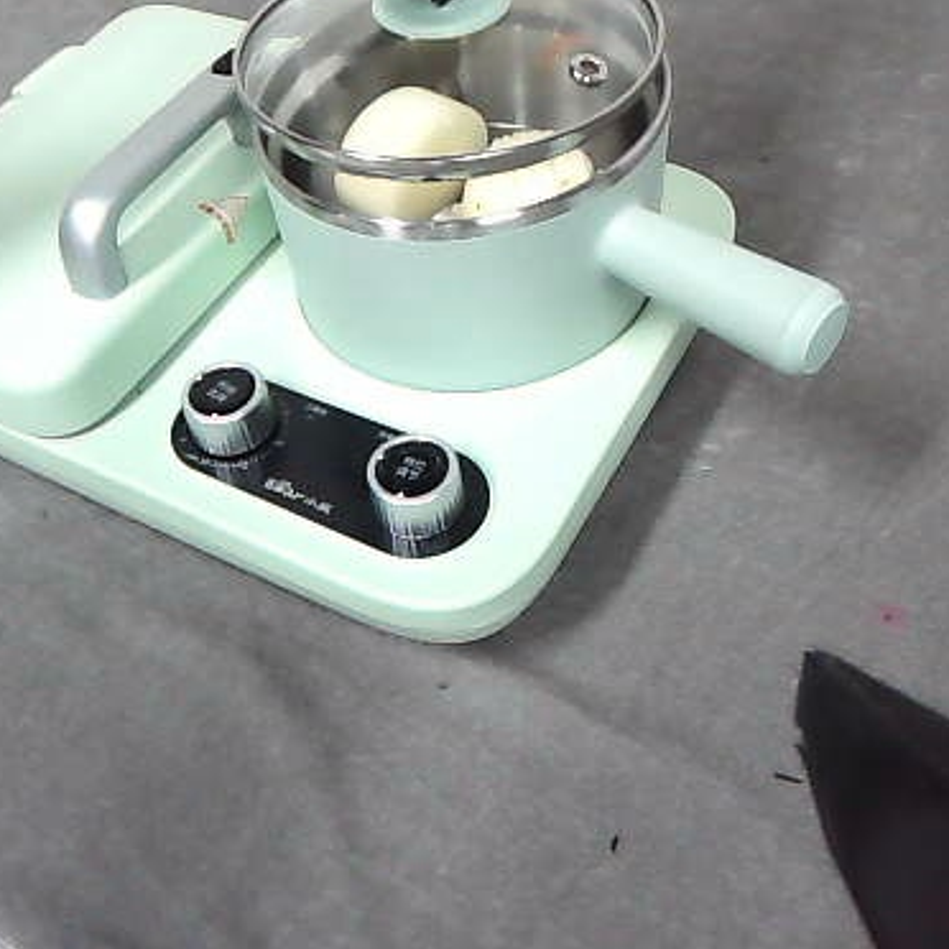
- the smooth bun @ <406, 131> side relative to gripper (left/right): Right.
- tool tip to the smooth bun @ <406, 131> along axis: 13.1 inches.
